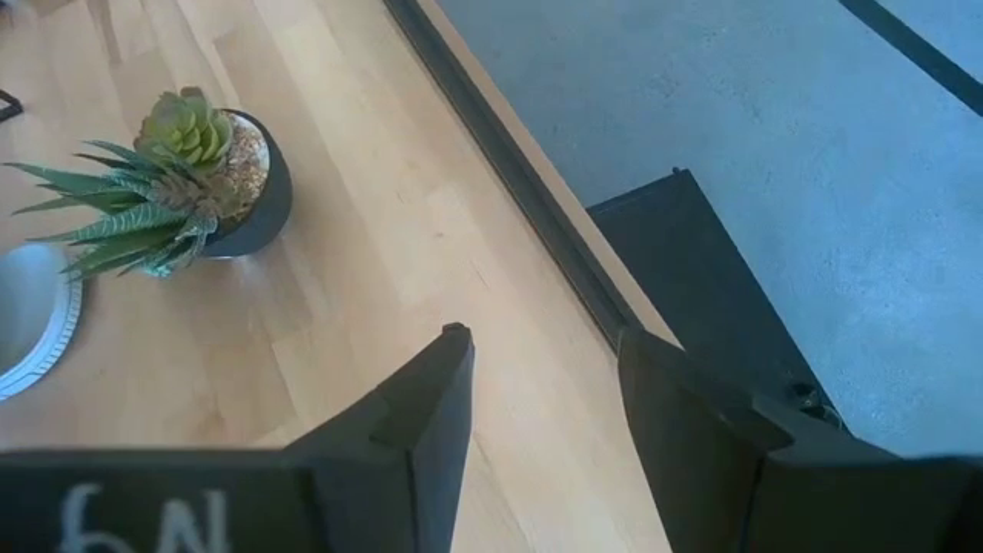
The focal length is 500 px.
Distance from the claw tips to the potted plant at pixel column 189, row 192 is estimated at 25.4 cm.
